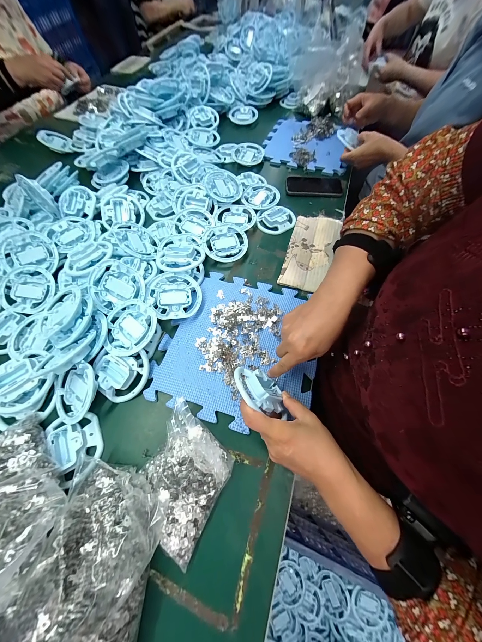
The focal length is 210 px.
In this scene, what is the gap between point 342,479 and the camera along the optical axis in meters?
0.220

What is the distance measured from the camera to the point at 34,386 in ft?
1.114

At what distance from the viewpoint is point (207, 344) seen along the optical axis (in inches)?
15.28

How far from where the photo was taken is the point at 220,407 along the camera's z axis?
34.1cm

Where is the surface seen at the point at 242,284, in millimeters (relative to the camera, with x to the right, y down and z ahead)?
(3, -80, 448)

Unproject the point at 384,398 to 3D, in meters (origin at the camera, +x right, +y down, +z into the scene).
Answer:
(0.132, 0.072, 0.190)

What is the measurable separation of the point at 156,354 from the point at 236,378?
0.612ft

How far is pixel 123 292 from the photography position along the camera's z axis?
39.8 centimetres

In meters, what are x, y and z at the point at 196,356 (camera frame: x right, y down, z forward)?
(-0.082, 0.066, 0.378)

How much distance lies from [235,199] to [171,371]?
46.6cm

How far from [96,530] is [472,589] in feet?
1.244

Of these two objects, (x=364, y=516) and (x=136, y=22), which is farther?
(x=136, y=22)

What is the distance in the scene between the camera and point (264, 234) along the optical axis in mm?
526

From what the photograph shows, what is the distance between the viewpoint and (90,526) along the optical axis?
252mm

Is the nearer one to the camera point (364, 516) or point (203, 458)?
point (364, 516)

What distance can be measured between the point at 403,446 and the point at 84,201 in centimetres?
76.1

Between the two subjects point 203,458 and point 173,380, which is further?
point 173,380

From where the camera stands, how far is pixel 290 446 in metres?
0.232

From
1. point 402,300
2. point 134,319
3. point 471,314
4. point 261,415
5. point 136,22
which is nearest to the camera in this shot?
point 471,314

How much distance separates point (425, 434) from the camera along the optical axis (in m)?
0.155

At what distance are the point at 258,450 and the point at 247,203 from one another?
57.0 cm

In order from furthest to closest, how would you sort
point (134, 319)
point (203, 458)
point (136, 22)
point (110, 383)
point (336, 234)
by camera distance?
point (136, 22) → point (336, 234) → point (134, 319) → point (110, 383) → point (203, 458)

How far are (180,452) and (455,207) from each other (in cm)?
47.6
